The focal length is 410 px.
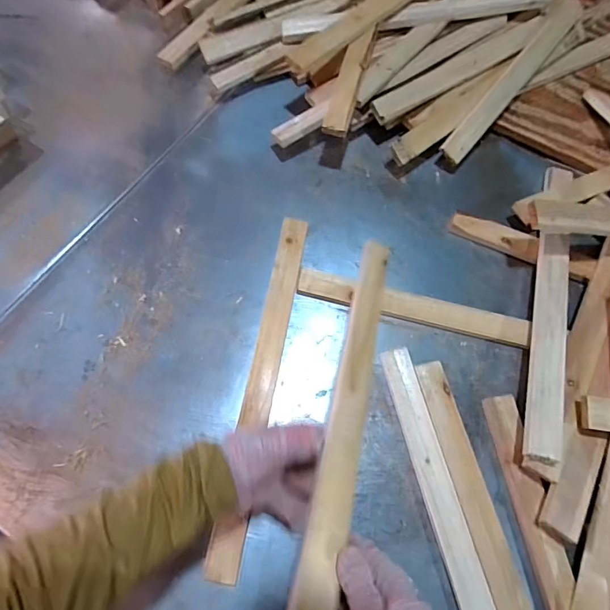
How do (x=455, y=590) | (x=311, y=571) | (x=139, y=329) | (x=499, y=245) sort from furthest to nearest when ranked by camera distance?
1. (x=499, y=245)
2. (x=139, y=329)
3. (x=455, y=590)
4. (x=311, y=571)

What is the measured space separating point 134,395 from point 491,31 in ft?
2.818

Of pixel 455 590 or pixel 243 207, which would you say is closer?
pixel 455 590

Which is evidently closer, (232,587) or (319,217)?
(232,587)

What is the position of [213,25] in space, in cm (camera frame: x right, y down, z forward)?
(-16.8, -51.4, 75.4)

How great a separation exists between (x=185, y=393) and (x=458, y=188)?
1.797ft

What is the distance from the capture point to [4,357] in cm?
56.7

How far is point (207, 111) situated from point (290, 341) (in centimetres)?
45.7

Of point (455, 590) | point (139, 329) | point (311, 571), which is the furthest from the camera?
point (139, 329)

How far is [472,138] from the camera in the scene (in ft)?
2.272

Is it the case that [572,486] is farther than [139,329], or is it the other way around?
[139,329]

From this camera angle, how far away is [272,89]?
2.487ft

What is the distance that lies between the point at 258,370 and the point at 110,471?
0.220 meters

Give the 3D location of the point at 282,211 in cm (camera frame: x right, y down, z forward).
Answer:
(-3.7, -15.4, 67.5)

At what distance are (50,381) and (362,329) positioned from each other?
427 millimetres

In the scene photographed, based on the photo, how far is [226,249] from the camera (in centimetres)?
64.0

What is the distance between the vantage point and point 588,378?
0.550 meters

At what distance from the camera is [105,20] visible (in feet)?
2.772

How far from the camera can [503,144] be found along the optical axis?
747mm

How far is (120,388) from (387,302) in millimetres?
393

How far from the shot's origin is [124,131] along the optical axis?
717 millimetres

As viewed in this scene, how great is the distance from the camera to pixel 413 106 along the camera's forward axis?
0.679 metres

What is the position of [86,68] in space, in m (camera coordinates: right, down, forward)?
(-0.418, -0.453, 0.785)
